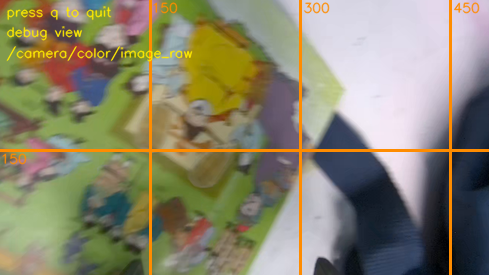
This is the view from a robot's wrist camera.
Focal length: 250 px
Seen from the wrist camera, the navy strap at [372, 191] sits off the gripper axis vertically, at 0.4 centimeters up.
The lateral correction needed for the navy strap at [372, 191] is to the right.
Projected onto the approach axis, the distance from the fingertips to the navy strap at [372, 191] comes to 3.5 centimeters.
